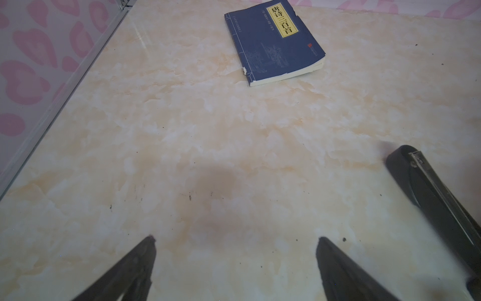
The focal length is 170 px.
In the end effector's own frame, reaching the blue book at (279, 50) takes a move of 3.3 inches right, 4.0 inches up and 10.9 inches forward.
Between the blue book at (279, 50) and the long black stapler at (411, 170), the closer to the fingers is the long black stapler.
